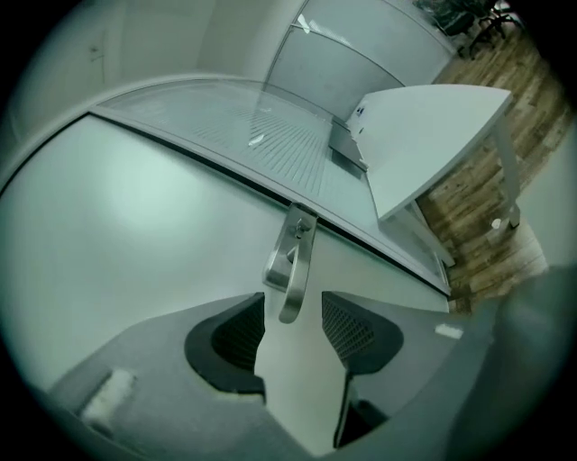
Question: Report the depth value at the surface at [247, 135]. [cm] Roughly is fine. Just the number.
Answer: 41

Question: Report the depth value at the surface at [220, 122]. [cm] Roughly is fine. Just the number.
Answer: 39

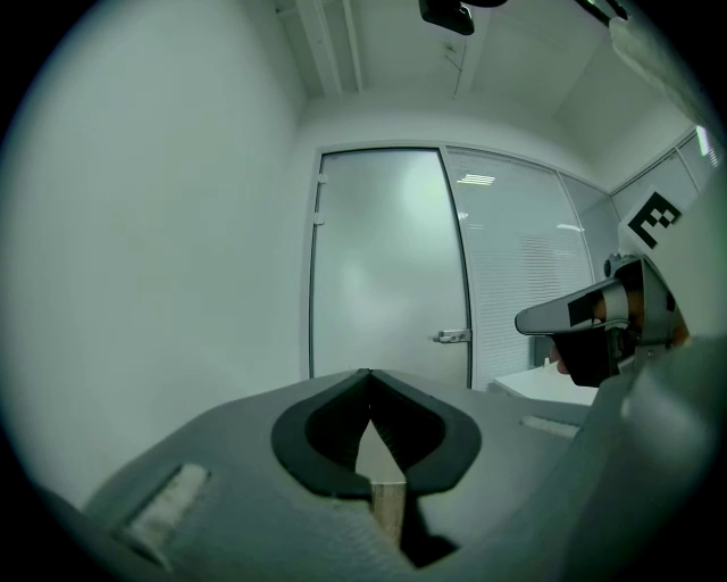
Question: Report the depth value at the surface at [479, 271]. [cm] Roughly is fine. Just the number.
Answer: 86

Question: Report the depth value at the surface at [348, 197]. [cm] Roughly is fine. Just the number.
Answer: 102

